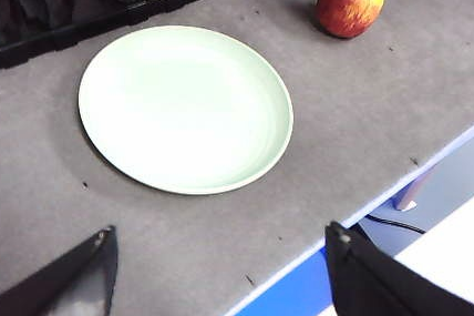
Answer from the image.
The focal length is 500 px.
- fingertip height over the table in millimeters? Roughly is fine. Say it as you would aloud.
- Two hundred sixty-six millimetres.
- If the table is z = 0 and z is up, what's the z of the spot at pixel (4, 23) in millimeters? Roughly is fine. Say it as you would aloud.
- Twenty-three millimetres.
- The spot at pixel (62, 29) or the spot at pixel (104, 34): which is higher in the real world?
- The spot at pixel (62, 29).
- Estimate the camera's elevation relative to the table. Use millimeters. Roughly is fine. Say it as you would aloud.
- Three hundred eighty-eight millimetres.
